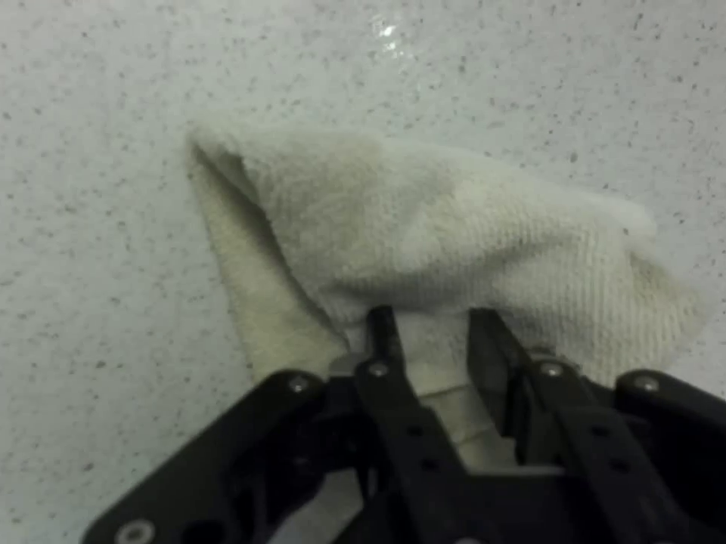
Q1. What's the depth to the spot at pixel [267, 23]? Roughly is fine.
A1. 157mm.

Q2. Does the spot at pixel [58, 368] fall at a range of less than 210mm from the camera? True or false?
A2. True.

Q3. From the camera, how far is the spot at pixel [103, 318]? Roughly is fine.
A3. 162mm.

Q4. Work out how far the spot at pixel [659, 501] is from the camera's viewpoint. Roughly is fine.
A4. 81mm.

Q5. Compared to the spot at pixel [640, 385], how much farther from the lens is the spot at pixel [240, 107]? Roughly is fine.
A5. 37mm.

